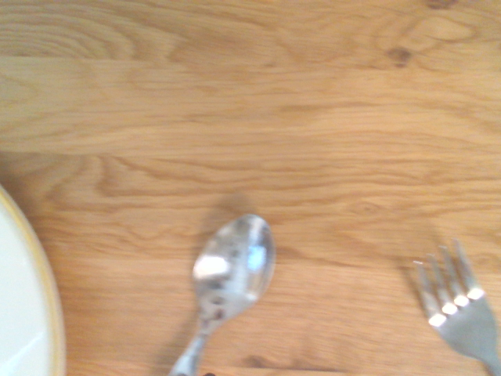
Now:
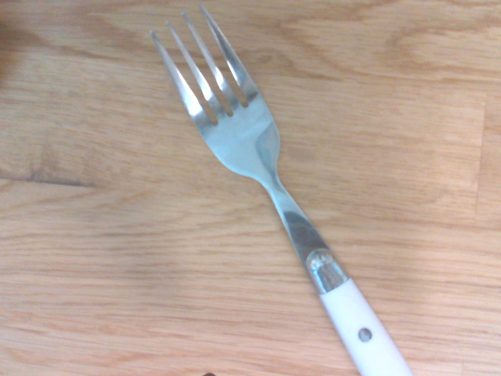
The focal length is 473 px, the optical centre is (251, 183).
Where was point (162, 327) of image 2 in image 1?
out of view
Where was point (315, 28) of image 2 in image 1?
out of view
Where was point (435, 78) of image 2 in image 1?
out of view
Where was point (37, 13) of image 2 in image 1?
[296, 231]
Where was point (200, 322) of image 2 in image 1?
out of view
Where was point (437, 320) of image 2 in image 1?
out of view
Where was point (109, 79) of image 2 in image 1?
[355, 283]
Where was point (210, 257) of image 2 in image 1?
out of view
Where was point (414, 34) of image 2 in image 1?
out of view
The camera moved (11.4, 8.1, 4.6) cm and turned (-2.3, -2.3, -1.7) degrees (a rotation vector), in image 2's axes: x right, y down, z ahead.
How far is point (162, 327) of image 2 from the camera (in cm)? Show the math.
Match in image 1: out of view, so can't triangulate
Estimated depth ~ 18.3 cm
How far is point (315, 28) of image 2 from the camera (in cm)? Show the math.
Match in image 1: out of view, so can't triangulate
Estimated depth ~ 18.3 cm
